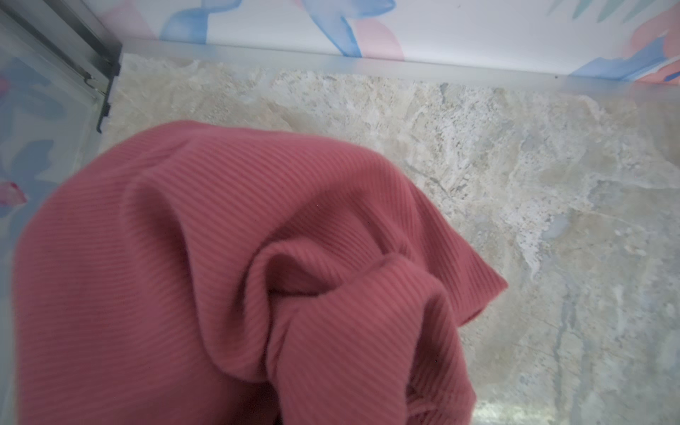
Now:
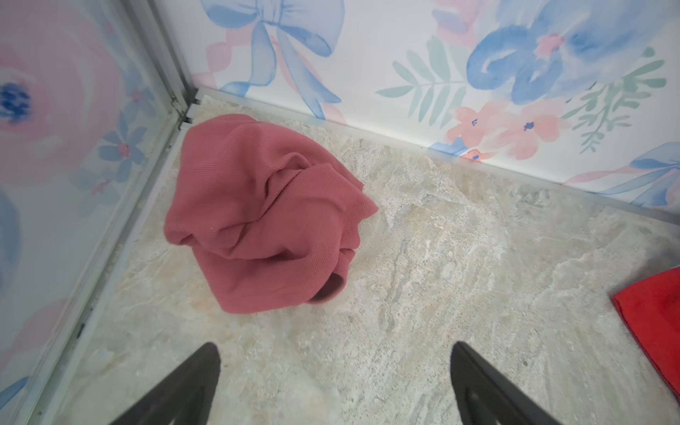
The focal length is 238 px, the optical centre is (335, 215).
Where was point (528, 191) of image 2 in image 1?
out of view
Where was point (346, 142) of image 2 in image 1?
[414, 98]
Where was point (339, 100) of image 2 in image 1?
[388, 7]
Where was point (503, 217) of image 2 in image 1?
out of view
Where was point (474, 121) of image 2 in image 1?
out of view
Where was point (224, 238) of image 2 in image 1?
out of view
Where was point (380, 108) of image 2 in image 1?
[485, 4]
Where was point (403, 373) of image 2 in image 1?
out of view
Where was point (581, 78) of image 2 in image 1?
out of view
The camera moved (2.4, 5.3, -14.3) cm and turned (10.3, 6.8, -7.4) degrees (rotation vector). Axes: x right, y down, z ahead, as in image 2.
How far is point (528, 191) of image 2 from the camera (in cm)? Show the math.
Match in image 1: out of view, so can't triangulate
Depth ≈ 34.0 cm
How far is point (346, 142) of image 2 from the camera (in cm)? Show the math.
Match in image 1: (414, 98)
Lens distortion: small, but non-square pixels can throw off triangulation
Depth ≈ 30.9 cm
